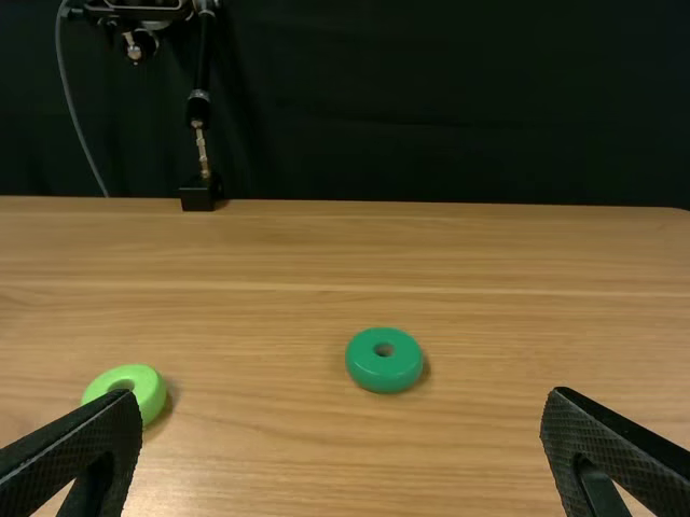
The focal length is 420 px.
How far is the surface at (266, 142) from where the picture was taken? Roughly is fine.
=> 709mm
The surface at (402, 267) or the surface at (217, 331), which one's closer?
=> The surface at (217, 331)
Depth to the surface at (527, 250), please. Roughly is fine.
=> 492mm
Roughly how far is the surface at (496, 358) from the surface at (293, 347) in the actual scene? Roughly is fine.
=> 165mm
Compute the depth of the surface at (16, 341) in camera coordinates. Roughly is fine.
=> 355mm
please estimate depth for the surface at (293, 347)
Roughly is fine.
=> 349mm
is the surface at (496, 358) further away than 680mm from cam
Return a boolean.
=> False
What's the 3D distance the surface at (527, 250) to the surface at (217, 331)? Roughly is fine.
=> 360mm
